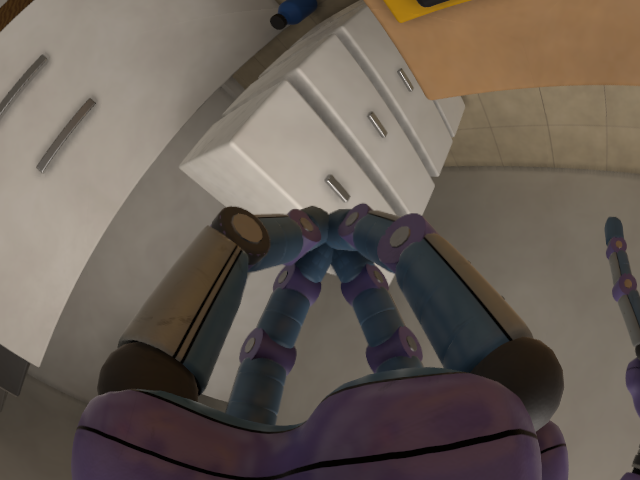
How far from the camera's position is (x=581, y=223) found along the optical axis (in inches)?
37.31

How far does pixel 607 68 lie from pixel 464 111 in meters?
1.23

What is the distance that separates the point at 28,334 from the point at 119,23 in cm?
126.0

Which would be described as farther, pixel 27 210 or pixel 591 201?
pixel 591 201

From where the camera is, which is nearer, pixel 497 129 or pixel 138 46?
pixel 138 46

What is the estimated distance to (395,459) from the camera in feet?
0.07

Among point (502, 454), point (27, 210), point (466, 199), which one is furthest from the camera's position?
point (466, 199)

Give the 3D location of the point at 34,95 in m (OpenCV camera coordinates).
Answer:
(-1.032, -0.522, 0.622)

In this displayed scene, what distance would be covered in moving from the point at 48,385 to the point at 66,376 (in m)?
0.19

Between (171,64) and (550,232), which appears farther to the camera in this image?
(550,232)

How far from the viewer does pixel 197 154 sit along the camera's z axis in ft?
2.54

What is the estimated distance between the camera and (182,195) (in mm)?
1935

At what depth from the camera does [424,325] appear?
73 mm

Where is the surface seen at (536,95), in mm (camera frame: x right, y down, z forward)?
(929, -620, 930)

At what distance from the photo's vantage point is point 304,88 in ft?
2.24

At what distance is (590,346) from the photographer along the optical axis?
702mm

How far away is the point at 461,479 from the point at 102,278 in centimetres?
219.8

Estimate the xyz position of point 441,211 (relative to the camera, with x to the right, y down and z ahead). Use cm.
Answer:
(66.6, -15.6, 153.2)

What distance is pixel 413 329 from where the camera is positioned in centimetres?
125.6

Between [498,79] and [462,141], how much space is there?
130.7 cm

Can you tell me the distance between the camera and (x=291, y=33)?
1.35 meters

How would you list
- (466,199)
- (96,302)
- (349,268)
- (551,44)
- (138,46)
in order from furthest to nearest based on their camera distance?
(96,302)
(466,199)
(138,46)
(551,44)
(349,268)

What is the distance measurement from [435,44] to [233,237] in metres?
0.38
